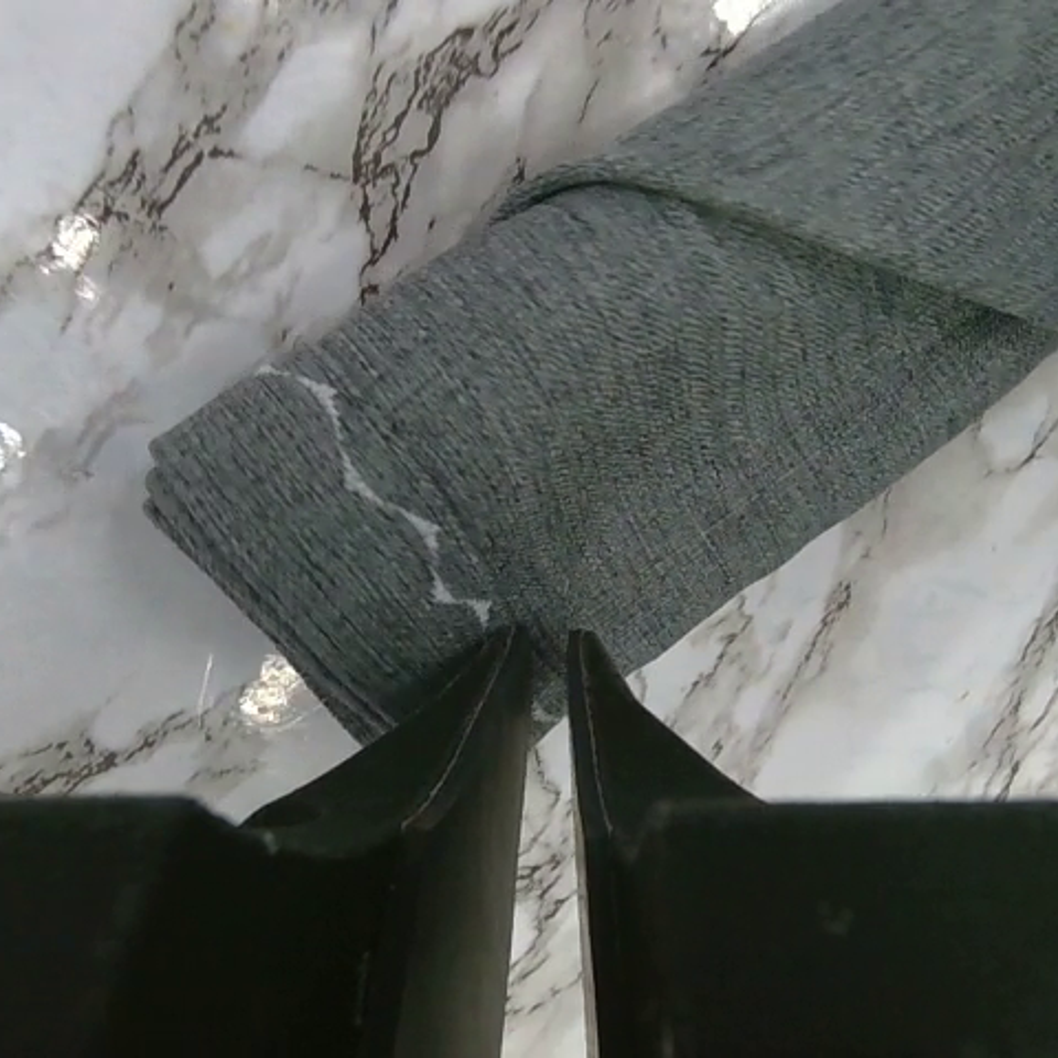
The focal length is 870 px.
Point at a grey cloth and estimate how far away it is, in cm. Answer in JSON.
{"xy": [724, 325], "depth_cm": 14.0}
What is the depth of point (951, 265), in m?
0.145
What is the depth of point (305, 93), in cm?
12.6
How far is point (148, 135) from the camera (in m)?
0.120
